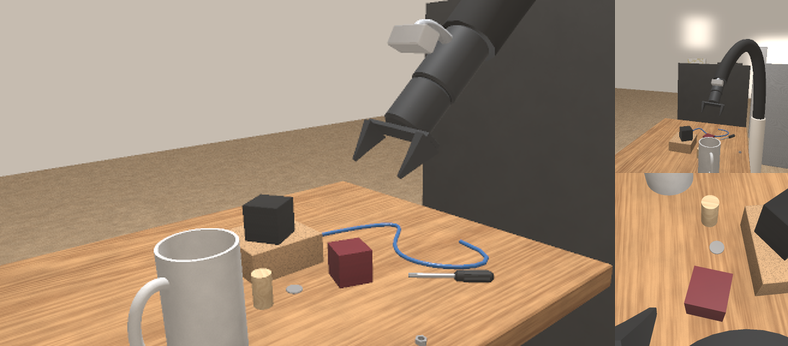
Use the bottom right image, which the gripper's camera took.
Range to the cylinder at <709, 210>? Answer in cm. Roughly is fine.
approx. 28 centimeters
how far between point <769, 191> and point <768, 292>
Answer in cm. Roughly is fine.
approx. 16 centimeters
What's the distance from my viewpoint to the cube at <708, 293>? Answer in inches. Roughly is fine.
approx. 9 inches
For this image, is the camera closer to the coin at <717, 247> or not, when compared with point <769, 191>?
yes
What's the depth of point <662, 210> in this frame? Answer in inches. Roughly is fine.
approx. 13 inches
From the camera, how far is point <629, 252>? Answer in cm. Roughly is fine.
approx. 29 centimeters
